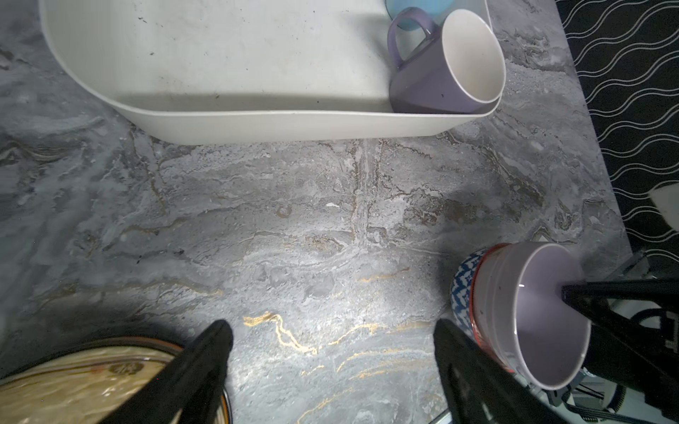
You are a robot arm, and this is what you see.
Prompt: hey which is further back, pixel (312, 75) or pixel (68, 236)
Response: pixel (312, 75)

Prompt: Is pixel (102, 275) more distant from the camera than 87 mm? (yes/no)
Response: yes

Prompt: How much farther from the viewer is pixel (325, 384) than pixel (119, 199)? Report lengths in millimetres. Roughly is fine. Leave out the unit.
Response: 39

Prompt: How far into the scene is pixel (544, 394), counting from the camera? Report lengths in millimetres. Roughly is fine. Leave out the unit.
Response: 288

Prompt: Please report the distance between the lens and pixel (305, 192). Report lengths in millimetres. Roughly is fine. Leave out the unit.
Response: 241

